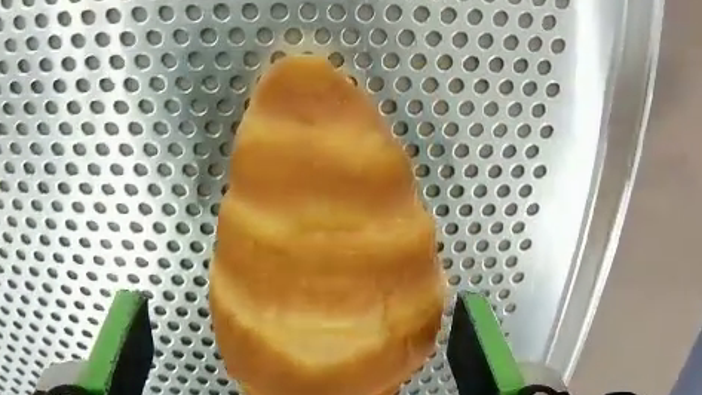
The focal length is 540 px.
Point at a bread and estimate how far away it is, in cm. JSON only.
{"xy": [325, 279], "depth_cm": 12.7}
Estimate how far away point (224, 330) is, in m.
0.142
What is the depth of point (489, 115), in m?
0.161
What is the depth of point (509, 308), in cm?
18.8
